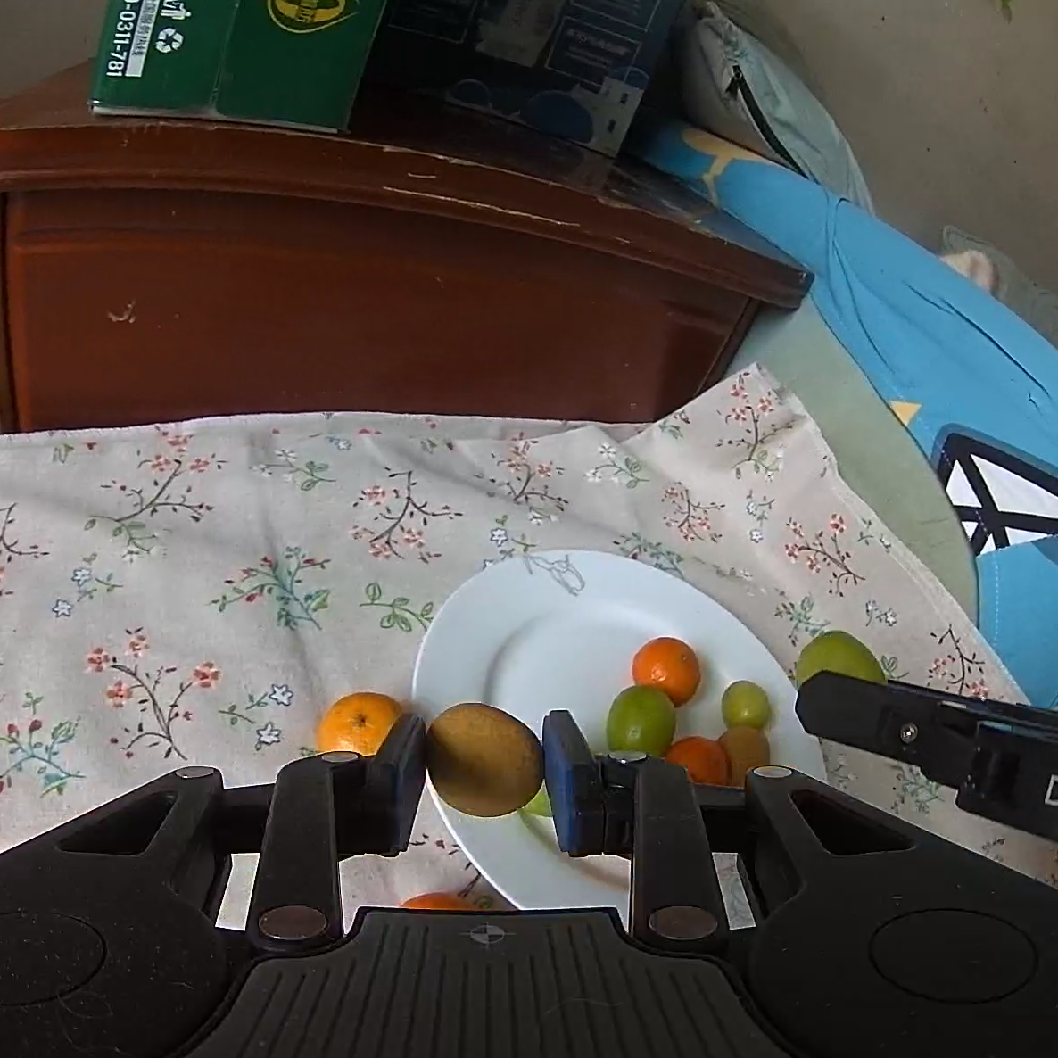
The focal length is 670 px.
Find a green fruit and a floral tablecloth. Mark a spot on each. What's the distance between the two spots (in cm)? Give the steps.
Green fruit: pixel (640, 720), depth ≈ 25.8 cm
Floral tablecloth: pixel (43, 577), depth ≈ 23.8 cm
Difference across the image ≈ 25.7 cm
Depth difference = 25.8 - 23.8 = 2.0 cm
Total distance = sqrt(difference across the image^2 + depth difference^2) = sqrt(25.7^2 + 2.0^2) = 25.8 cm
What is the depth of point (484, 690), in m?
0.27
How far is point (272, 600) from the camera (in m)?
0.27
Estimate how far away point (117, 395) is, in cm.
29.5
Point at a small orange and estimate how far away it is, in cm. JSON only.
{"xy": [359, 724], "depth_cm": 21.9}
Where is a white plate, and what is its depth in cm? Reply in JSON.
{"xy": [542, 631], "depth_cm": 30.4}
